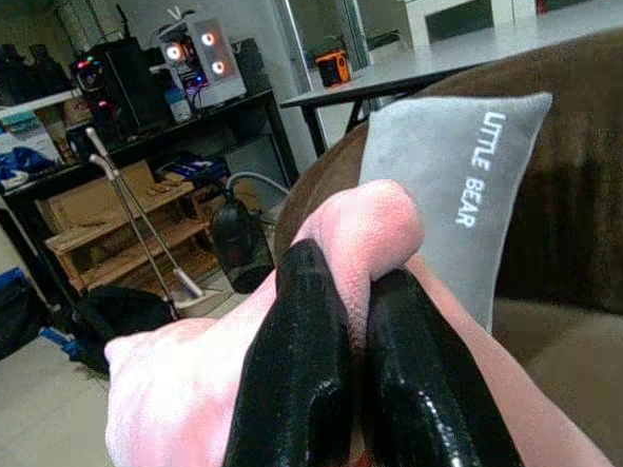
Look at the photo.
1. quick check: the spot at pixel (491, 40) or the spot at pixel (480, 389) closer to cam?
The spot at pixel (480, 389).
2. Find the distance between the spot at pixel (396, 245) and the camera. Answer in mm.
78 millimetres.
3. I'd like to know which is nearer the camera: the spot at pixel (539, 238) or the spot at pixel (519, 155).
The spot at pixel (519, 155).
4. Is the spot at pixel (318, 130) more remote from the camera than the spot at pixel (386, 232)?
Yes.
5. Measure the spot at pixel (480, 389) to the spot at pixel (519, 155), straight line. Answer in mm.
538 millimetres.
